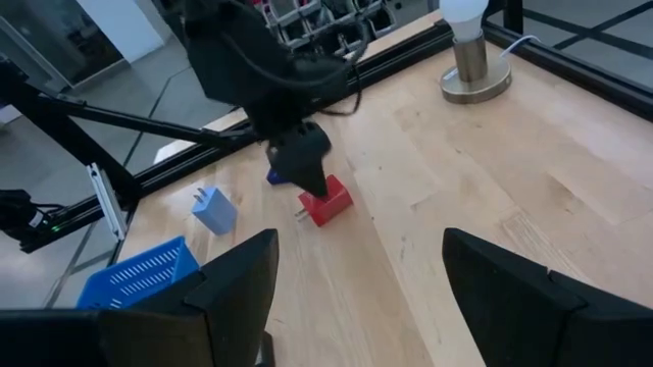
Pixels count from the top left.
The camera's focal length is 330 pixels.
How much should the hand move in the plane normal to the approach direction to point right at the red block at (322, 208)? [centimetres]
2 centimetres to the left, 12 centimetres down

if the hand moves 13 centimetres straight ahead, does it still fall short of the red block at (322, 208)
yes

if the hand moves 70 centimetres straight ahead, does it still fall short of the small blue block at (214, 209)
no

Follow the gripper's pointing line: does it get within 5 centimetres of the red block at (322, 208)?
no

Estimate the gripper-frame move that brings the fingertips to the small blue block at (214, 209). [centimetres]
17 centimetres to the left, 14 centimetres down, 33 centimetres forward

